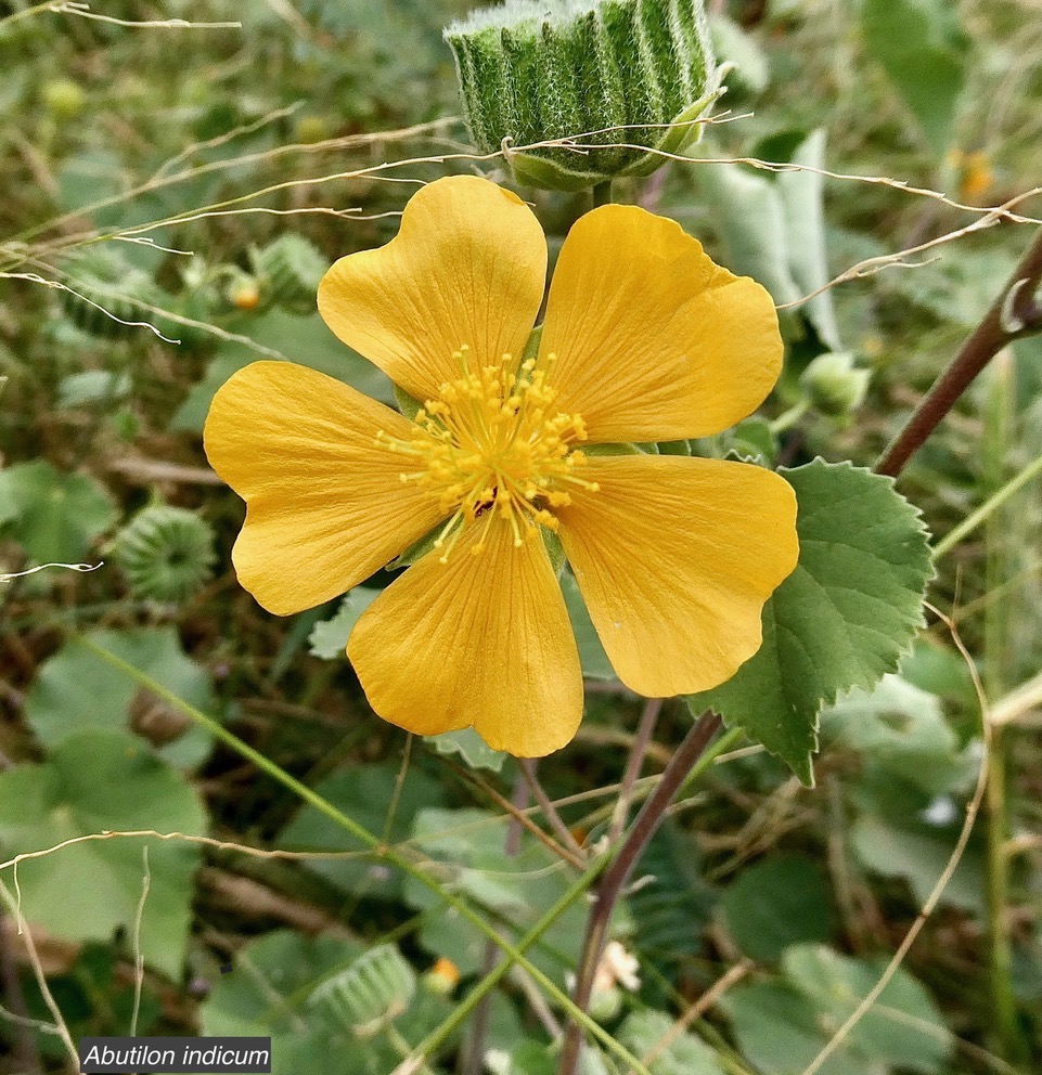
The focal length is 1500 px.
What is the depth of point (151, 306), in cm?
14.1
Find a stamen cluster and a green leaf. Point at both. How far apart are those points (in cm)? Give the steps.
Stamen cluster: at (494, 449), depth ≈ 11.1 cm
Green leaf: at (828, 609), depth ≈ 10.5 cm
Difference across the image ≈ 2.6 cm
Depth difference = 11.1 - 10.5 = 0.6 cm
Total distance = √(difference across the image² + depth difference²) = √(2.6² + 0.6²) = 2.7 cm
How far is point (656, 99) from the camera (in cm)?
10.4
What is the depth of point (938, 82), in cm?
18.6
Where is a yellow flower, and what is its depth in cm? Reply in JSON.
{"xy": [516, 463], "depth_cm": 11.0}
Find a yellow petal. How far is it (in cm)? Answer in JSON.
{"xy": [311, 483], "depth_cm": 10.8}
